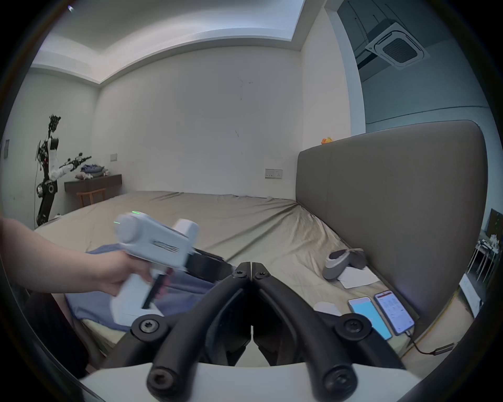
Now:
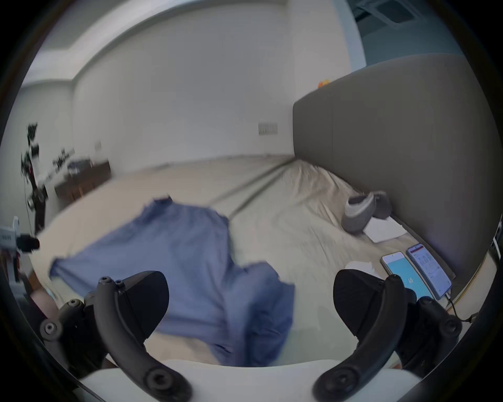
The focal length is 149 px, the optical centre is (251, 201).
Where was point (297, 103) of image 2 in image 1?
[302, 154]
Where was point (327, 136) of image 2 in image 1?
[323, 190]
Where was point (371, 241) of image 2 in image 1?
[343, 287]
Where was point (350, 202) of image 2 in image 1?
[330, 257]
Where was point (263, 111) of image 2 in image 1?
[271, 157]
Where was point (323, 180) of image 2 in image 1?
[316, 230]
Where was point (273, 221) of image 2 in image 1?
[268, 265]
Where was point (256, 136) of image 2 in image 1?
[262, 179]
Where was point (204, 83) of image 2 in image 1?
[221, 123]
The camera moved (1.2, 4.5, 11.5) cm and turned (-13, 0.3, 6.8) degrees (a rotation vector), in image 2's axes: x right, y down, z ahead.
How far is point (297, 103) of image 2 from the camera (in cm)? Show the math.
In image 1: (302, 154)
Lens distortion: too large to triangulate
Estimated depth ≈ 97.1 cm
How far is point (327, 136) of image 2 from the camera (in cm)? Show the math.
In image 1: (323, 190)
Lens distortion: too large to triangulate
Estimated depth ≈ 66.2 cm
